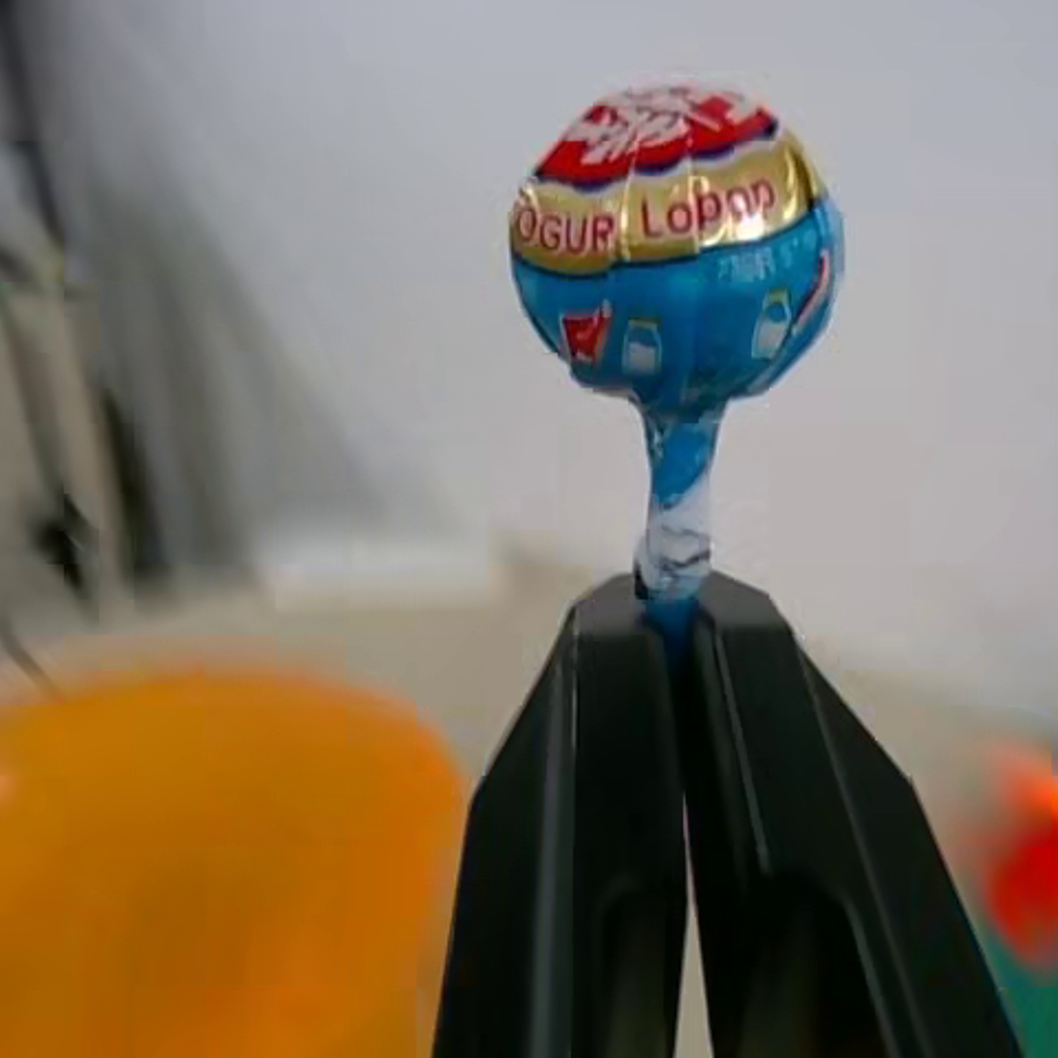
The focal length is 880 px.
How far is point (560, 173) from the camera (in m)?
0.09
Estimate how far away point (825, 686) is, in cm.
7.3
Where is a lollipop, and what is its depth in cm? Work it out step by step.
Pixel: (675, 230)
Edge pixels: (587, 387), (834, 287)
Span in pixels = √((834 - 587)² + (387 - 287)²) = 266 px
Real span ≈ 2.6 cm
Distance from the camera = focal length · real span / span in pixels = 880 · 2.6 / 266 = 8.6 cm
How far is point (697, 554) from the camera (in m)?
0.09
